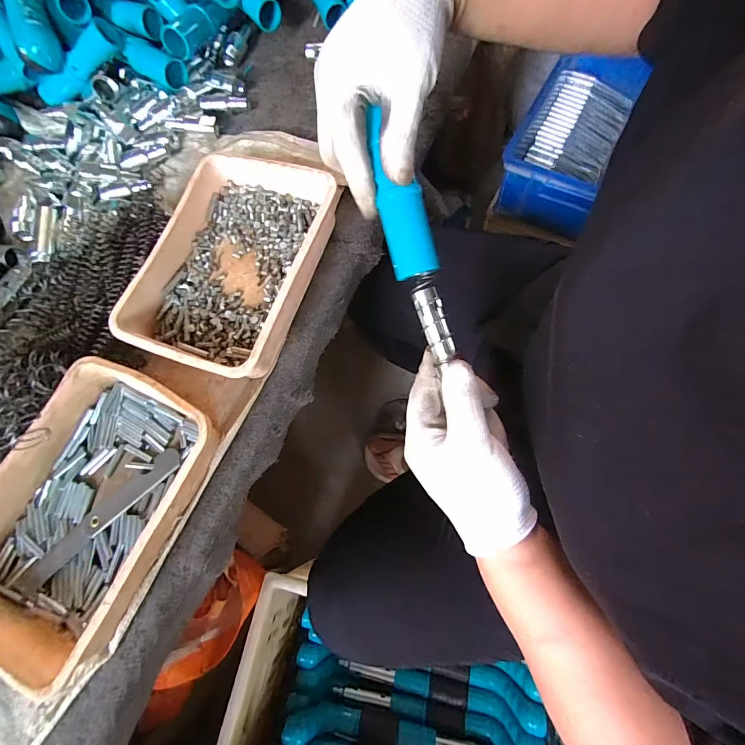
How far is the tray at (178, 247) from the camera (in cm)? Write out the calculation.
Opposite edges: (270, 160), (182, 363)
True span: about 19.5 cm
Apparent span = sqrt((270 - 182)^2 + (363 - 160)^2) = 221 px
Focal length: about 380 px
Distance = focal length * true span / apparent span = 380 * 19.5 / 221 = 33.5 cm
